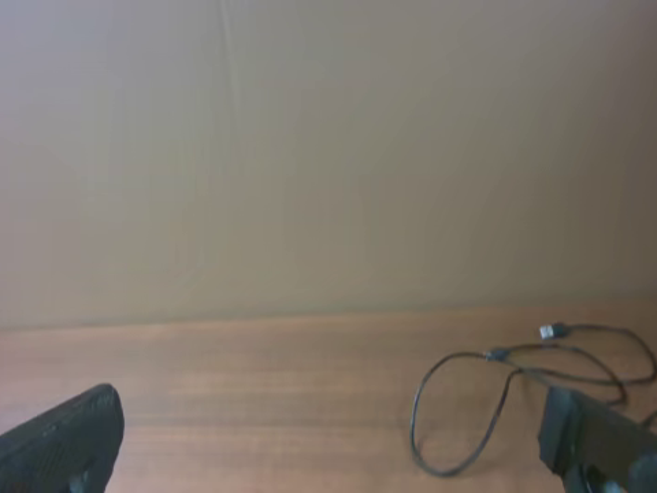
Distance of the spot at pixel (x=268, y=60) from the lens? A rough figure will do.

0.57 m

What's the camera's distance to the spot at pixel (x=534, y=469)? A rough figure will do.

0.34 m

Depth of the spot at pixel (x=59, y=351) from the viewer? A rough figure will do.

0.66 m

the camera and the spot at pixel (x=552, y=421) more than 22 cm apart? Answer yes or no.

No

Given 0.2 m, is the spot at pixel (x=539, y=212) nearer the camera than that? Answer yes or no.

No

